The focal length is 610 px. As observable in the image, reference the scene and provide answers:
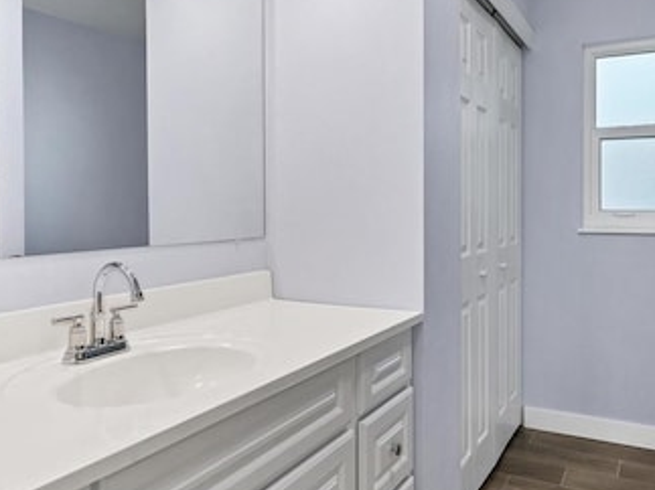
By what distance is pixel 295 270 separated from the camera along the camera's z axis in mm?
2021

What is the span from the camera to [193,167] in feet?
6.10

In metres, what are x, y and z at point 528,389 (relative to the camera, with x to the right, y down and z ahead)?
(1.08, 0.78, 3.28)

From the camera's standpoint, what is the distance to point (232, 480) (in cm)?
105

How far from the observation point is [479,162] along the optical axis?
243cm

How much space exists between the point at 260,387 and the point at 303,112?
1.14m

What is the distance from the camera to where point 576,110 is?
122 inches

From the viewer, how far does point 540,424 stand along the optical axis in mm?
3238

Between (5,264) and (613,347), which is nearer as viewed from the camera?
(5,264)

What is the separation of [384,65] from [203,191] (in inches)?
26.2

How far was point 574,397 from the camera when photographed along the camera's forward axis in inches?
125

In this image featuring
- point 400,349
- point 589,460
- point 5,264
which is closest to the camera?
point 5,264

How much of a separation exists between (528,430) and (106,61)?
8.99ft

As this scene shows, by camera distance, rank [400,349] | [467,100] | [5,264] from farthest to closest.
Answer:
[467,100], [400,349], [5,264]

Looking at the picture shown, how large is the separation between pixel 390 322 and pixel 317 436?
418 millimetres

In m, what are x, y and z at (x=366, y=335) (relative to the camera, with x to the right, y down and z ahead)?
(0.09, 0.22, 1.48)

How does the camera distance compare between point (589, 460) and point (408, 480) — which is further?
point (589, 460)

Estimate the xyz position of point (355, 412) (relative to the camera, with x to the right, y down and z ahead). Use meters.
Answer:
(0.07, 0.40, 1.47)

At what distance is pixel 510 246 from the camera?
2.93 meters

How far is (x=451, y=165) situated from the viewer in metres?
2.01

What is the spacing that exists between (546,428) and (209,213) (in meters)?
2.29

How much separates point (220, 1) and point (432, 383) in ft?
4.47
